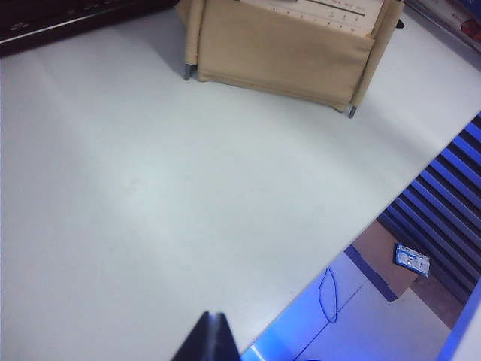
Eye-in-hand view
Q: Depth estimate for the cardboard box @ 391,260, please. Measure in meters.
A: Its depth is about 1.252 m.
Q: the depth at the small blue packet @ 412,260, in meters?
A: Close to 1.245 m.
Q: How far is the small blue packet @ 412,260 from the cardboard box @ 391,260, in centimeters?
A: That's roughly 7.3 cm.
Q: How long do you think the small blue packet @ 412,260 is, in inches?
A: 5.4 in, roughly.
